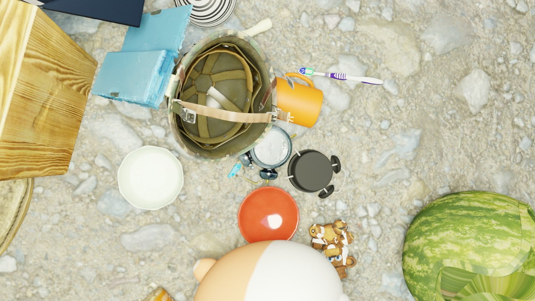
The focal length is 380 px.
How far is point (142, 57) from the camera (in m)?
0.634
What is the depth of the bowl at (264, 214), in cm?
75.9
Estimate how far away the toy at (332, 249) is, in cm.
76.5
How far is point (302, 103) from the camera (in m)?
0.719
